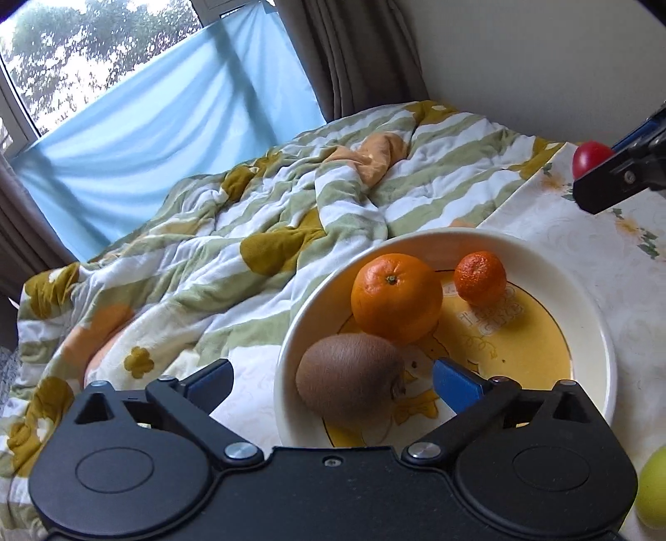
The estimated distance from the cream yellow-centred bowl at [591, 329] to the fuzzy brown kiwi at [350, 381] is 14.2 cm.
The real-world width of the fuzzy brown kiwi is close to 6.0 cm.
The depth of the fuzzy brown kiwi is 15.1 cm.
